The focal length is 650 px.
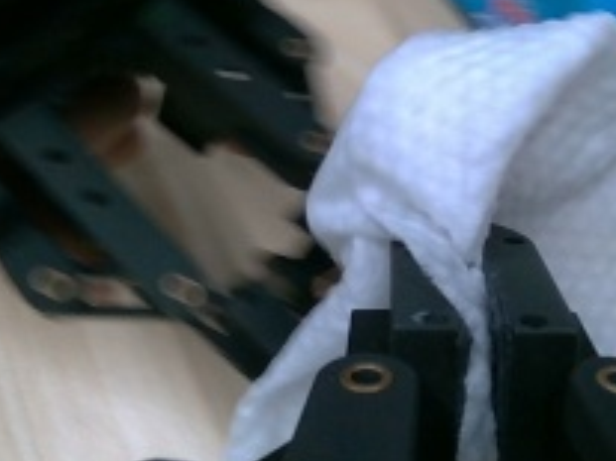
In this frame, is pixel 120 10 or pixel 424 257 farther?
pixel 120 10

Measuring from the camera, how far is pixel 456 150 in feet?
0.30

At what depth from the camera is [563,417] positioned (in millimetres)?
66

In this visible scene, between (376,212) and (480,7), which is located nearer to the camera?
(376,212)

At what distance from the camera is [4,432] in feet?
0.62

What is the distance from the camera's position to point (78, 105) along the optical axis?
16.1 centimetres

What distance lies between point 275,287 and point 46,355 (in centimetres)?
9.0

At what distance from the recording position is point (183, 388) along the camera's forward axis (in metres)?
0.19

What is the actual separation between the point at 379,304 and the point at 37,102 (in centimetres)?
7.9

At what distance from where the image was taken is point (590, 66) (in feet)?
0.32

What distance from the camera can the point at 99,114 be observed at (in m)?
0.17

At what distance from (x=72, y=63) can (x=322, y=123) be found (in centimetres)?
5.2

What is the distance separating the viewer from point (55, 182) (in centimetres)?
12.5

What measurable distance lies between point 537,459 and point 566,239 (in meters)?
0.05

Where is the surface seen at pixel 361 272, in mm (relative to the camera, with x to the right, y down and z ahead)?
(8, 6, 96)

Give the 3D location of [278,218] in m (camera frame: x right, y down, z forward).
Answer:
(-0.009, -0.004, 0.216)

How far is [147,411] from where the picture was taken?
0.611 feet

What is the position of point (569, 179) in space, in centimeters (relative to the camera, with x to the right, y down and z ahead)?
(4.6, -0.9, 10.8)

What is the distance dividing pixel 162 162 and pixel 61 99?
0.10 metres

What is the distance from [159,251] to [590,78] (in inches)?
3.29

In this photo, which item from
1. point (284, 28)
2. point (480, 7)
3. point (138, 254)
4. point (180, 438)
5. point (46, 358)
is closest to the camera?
point (138, 254)

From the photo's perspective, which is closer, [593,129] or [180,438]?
[593,129]

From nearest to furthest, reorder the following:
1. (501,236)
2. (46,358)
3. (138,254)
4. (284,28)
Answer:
(501,236) → (138,254) → (284,28) → (46,358)
